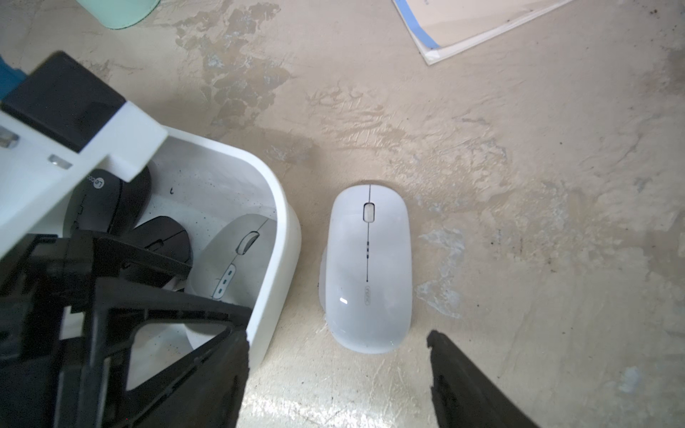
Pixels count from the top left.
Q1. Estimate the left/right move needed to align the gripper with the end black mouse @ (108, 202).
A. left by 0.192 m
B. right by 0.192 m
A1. A.

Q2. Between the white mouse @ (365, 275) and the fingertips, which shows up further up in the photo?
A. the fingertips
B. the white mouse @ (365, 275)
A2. B.

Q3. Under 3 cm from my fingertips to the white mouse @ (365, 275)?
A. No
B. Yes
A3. A.

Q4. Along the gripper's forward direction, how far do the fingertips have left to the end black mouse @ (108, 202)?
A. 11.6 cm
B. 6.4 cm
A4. A.

